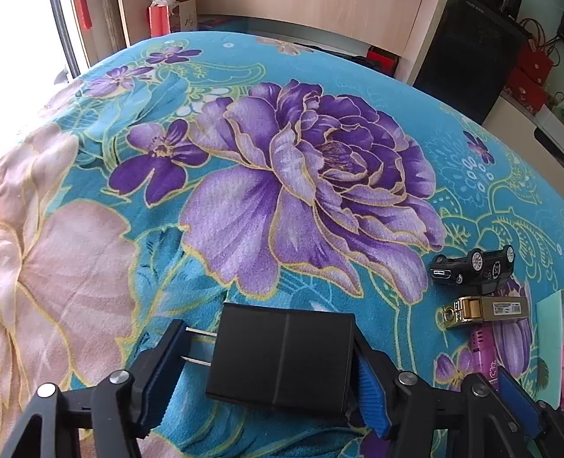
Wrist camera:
the surface at x=158, y=174 camera range: 15.4 centimetres.
the surface at x=410, y=304 or the surface at x=233, y=186 in front: The surface at x=410, y=304.
the surface at x=393, y=331 z distance from camera: 12.3 centimetres.
proximity winner the surface at x=442, y=339 vs the surface at x=143, y=348: The surface at x=143, y=348.
measured depth of the surface at x=352, y=40: 112.8 centimetres.
the surface at x=393, y=331 to the surface at x=143, y=348 straight line: 12.3 centimetres.
the surface at x=410, y=304–the surface at x=352, y=40 distance: 146.9 centimetres.
